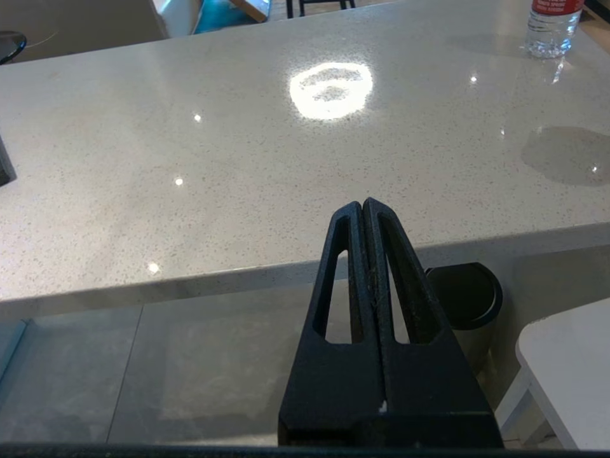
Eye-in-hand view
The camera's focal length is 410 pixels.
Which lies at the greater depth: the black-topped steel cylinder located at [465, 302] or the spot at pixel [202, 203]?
black-topped steel cylinder located at [465, 302]

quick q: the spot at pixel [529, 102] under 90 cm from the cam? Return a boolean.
true

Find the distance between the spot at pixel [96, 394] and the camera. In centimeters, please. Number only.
122.0

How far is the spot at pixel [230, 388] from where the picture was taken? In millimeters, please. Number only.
1164

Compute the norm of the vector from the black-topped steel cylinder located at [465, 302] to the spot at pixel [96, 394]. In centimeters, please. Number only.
107.5

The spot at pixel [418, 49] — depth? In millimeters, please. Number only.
626

